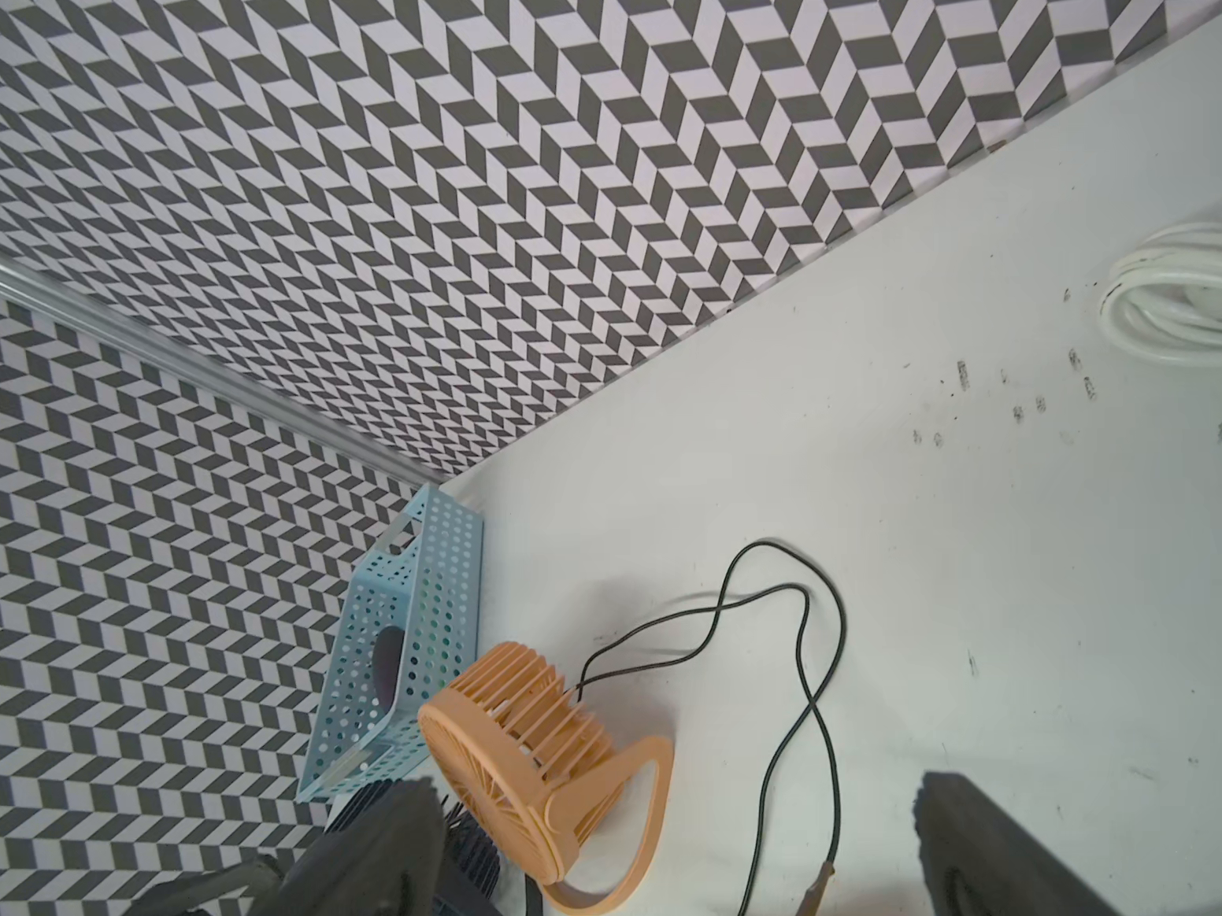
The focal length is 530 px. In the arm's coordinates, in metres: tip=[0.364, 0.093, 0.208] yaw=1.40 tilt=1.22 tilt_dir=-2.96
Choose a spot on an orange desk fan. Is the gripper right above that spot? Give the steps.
Orange desk fan: pixel (512, 736)
Spot straight below the gripper: (978, 853)
Offset right in the image ≈ -0.190 m
Offset up in the image ≈ 0.050 m
Image right, in the arm's axes = (cos(yaw), sin(yaw)) = (cos(1.40), sin(1.40)) = (0.170, 0.985)
Image up, in the arm's axes = (-sin(yaw), cos(yaw)) = (-0.985, 0.170)
Move = offset right · image right + offset up · image up = -0.190 · (0.170, 0.985) + 0.050 · (-0.985, 0.170) = (-0.082, -0.179) m
New position = tip + move = (0.364, 0.093) + (-0.082, -0.179) = (0.282, -0.086) m
Length of the move = √((-0.082)² + (-0.179)²) = 0.197 m
Lined up (within 0.02 m)? 0.197 ≥ 0.02, so no
